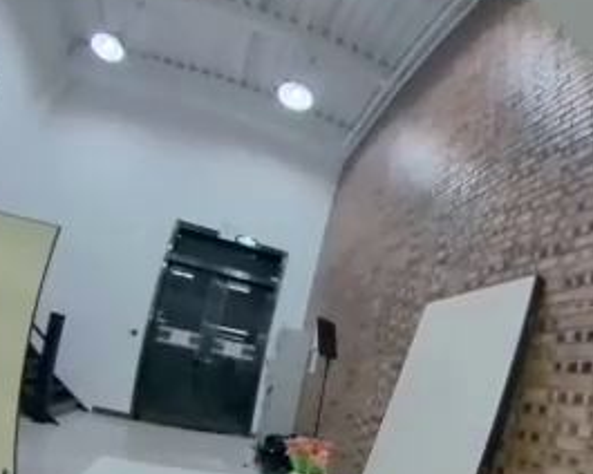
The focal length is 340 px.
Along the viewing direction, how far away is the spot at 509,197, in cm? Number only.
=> 171.6
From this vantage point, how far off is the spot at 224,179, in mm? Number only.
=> 6382
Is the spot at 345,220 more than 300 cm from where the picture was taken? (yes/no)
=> Yes.
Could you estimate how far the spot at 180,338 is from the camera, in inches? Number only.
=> 214.7
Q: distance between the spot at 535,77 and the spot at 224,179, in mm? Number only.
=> 5225
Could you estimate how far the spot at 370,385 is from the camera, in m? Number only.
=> 2.543
